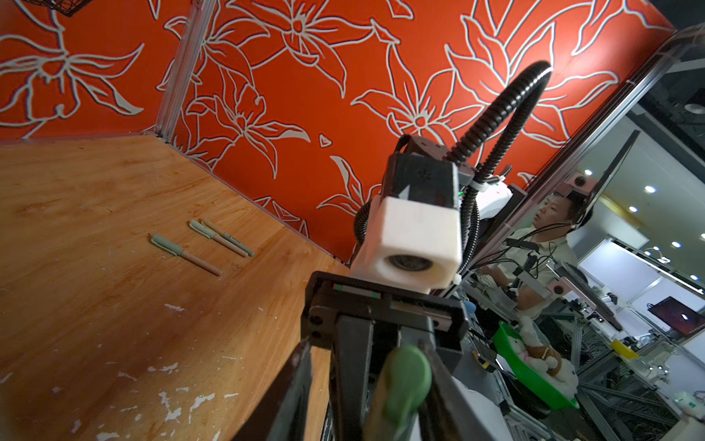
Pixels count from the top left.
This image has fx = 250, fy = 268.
Q1. Estimate the camera's range to the surface at column 597, row 125. I need it in cm. Number only.
A1. 62.8

Q2. Estimate the camera's range to the surface at column 351, row 343. I need it in cm. Number only.
A2. 12.8

Q3. The surface at column 231, row 252 is how far from the surface at column 405, row 200? I need it in cm. Number only.
A3. 55.6

